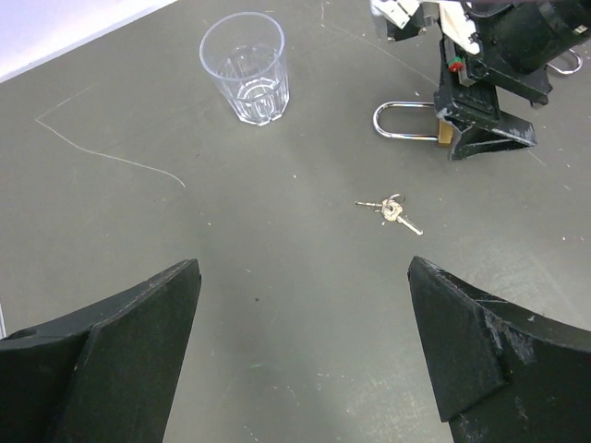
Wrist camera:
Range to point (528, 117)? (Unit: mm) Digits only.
382

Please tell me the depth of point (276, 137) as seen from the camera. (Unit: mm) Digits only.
412

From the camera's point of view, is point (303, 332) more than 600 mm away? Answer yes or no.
No

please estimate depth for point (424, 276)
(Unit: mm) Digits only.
129

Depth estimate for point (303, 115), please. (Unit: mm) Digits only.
416

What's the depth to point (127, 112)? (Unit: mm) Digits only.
450

